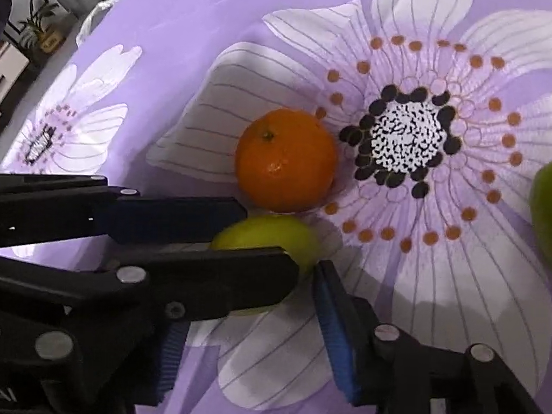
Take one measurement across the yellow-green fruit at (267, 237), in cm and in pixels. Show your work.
Real span: about 3.4 cm
Edge pixels: (231, 226), (320, 253)
Span in the image = sqrt((320 - 231)^2 + (253 - 226)^2) = 93 px
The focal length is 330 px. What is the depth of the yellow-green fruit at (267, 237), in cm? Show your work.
Depth = focal length * real span / span in the image = 330 * 3.4 / 93 = 12.1 cm
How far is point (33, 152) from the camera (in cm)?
27.3
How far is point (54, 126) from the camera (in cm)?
27.5
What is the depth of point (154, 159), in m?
0.151
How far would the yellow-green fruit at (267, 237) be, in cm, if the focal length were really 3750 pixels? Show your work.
Depth = focal length * real span / span in the image = 3750 * 3.4 / 93 = 137.1 cm
